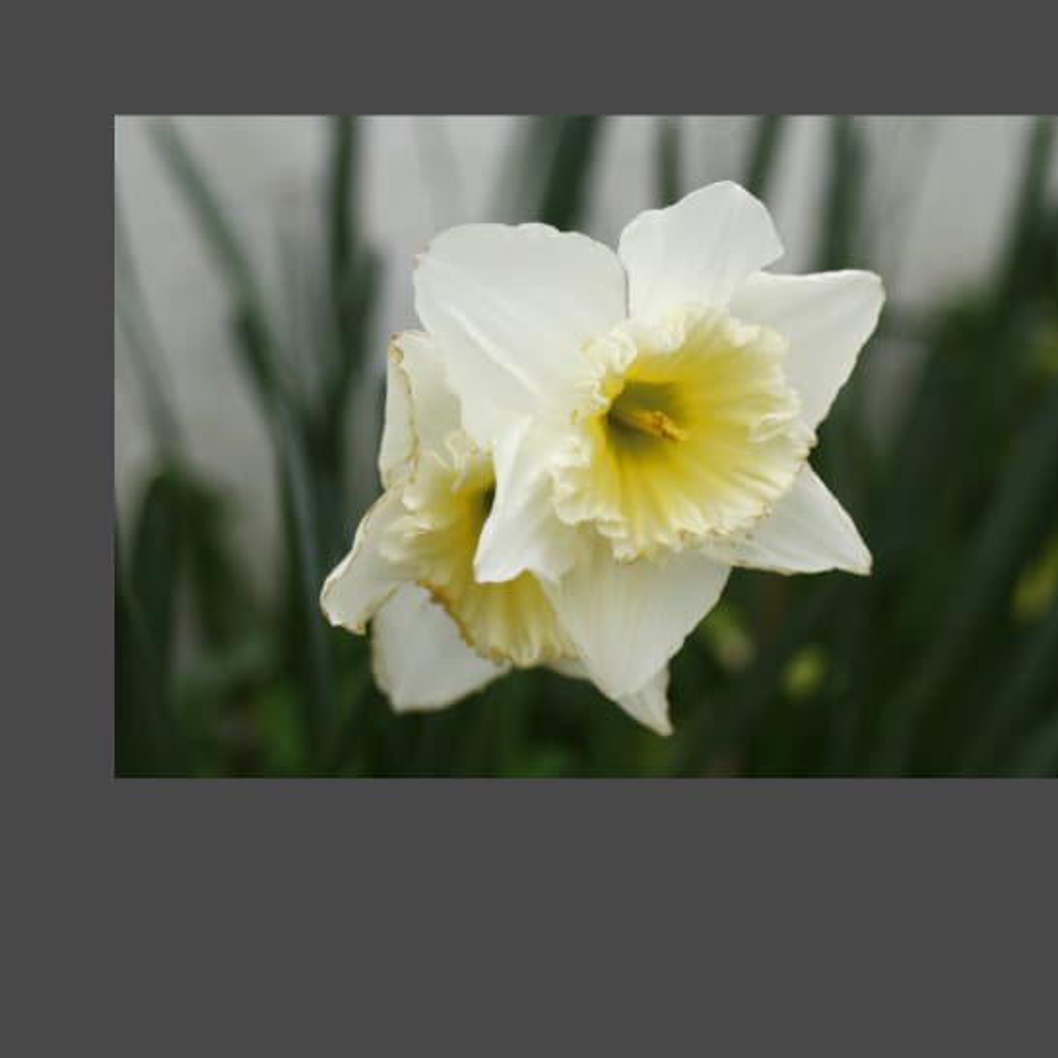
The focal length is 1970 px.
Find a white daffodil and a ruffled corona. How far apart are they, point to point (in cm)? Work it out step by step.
White daffodil: at (643, 416), depth ~ 37.6 cm
Ruffled corona: at (680, 433), depth ~ 37.4 cm
Offset in the image plane ~ 0.8 cm
Depth offset = 37.6 - 37.4 = 0.2 cm
Total distance = sqrt(offset in the image plane**2 + depth offset**2) = sqrt(0.8**2 + 0.2**2) = 0.8 cm
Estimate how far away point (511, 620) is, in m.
0.364
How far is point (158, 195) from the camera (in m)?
0.539
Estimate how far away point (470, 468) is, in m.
0.359
